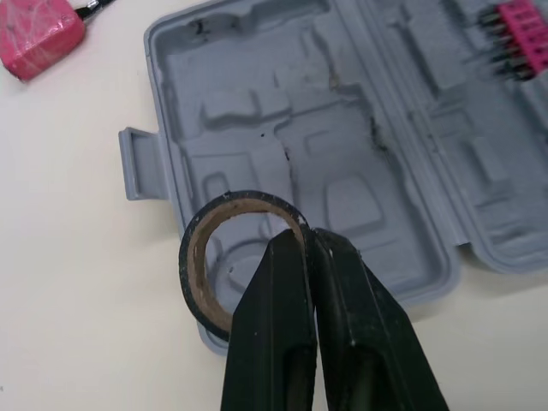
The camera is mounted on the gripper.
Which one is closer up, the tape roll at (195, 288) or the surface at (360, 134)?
tape roll at (195, 288)
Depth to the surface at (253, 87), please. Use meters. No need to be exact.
0.20
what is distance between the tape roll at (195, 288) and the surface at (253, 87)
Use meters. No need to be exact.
0.14
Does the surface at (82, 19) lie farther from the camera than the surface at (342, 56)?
yes
